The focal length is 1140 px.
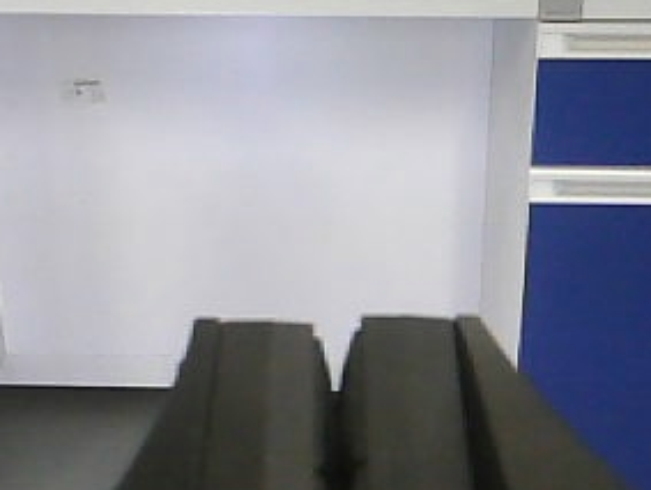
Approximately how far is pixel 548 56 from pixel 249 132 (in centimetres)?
52.8

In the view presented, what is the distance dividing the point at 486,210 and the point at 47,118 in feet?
1.879

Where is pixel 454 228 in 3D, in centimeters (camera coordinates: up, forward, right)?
(2.2, 149.0, 16.8)

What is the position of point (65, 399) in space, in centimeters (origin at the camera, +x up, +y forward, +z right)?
(-21.4, 165.6, -36.6)

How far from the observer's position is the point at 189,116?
1440mm

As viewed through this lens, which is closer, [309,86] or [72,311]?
[309,86]

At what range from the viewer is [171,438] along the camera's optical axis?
0.094 metres

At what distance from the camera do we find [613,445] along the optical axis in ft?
3.949

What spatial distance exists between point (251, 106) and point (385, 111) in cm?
16.9

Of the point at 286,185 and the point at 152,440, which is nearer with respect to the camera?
the point at 152,440

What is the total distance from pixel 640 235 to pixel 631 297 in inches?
2.66

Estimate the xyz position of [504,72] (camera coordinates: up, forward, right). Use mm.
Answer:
(190, 1241, 198)

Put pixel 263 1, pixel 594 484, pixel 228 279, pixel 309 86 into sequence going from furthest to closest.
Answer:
pixel 228 279, pixel 309 86, pixel 263 1, pixel 594 484

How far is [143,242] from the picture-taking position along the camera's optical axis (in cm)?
153.1

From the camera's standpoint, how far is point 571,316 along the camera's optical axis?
1.134 m

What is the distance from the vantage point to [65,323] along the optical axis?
5.248 feet

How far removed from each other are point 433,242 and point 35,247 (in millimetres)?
532

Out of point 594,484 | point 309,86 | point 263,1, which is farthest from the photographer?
point 309,86

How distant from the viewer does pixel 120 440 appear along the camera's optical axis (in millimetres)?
1584

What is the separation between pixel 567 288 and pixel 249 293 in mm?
552

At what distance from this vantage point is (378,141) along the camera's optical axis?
1.438m

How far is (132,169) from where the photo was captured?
1.481 metres

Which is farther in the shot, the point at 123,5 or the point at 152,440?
the point at 123,5
